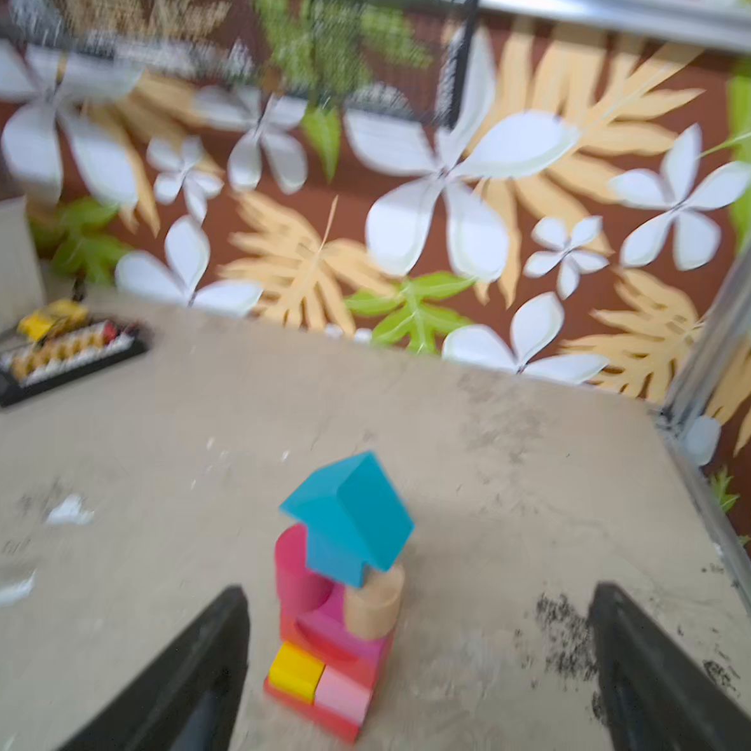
fingertip closer (the tower or the tan cylinder): The tan cylinder.
